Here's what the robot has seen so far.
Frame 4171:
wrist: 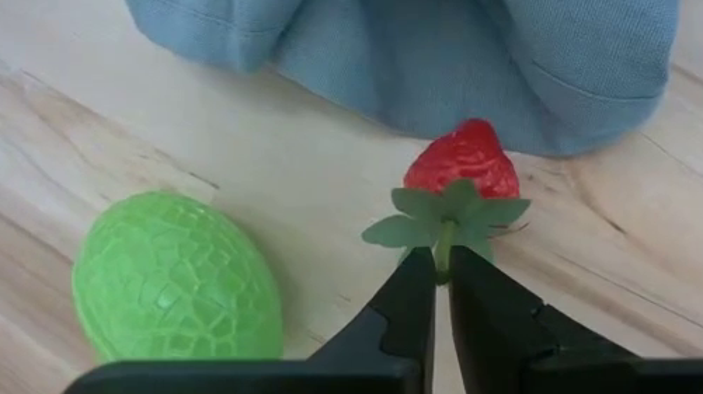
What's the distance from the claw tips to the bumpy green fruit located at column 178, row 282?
7 centimeters
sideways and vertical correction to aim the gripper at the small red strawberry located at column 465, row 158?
right: 1 centimeter; up: 2 centimeters
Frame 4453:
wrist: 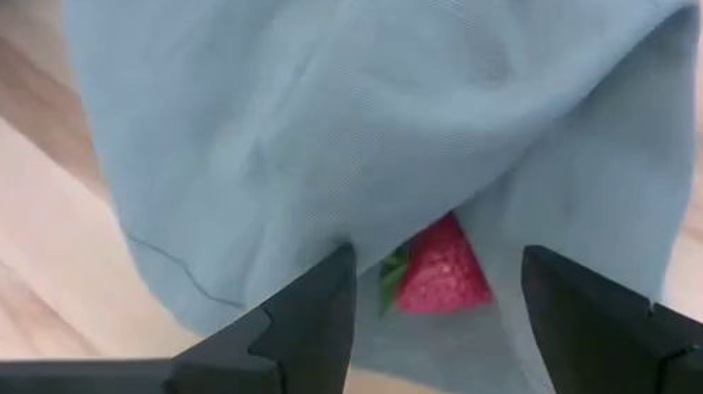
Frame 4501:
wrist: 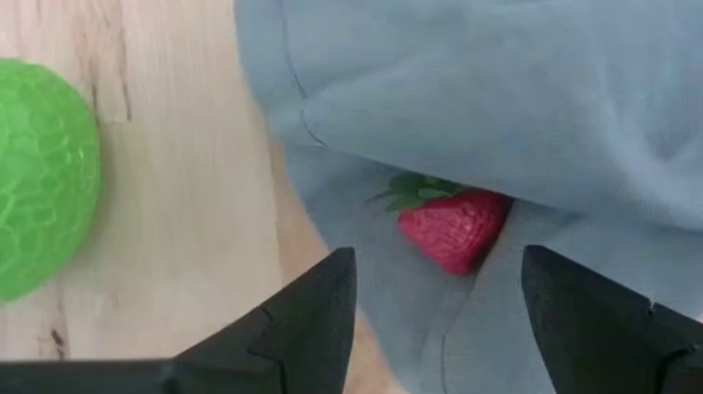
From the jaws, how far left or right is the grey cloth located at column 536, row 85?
right: 2 centimeters
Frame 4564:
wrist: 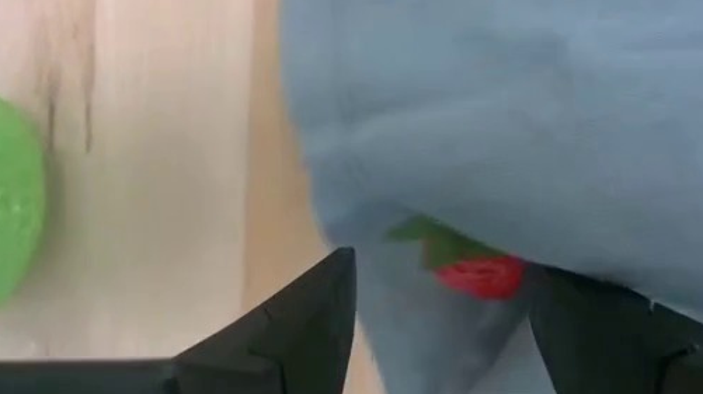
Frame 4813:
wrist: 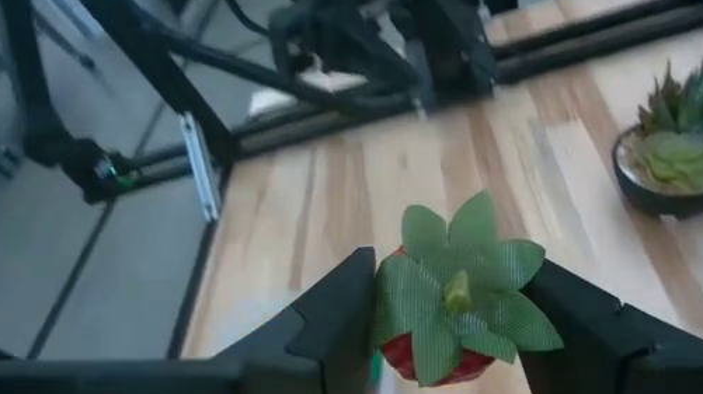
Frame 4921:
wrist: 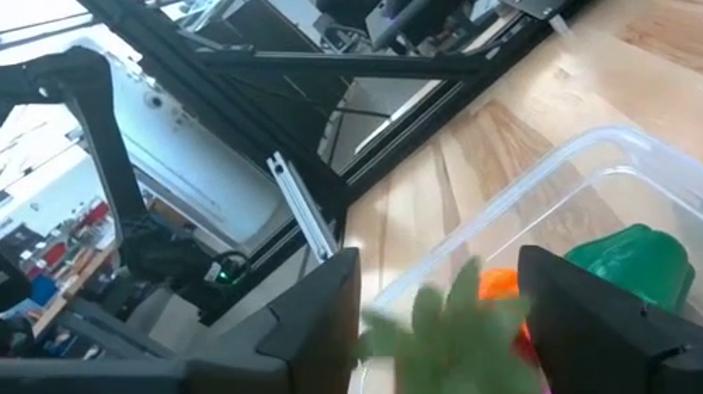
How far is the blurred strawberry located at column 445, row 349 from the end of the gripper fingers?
2 centimeters
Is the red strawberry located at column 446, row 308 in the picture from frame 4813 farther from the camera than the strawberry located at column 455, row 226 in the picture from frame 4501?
no
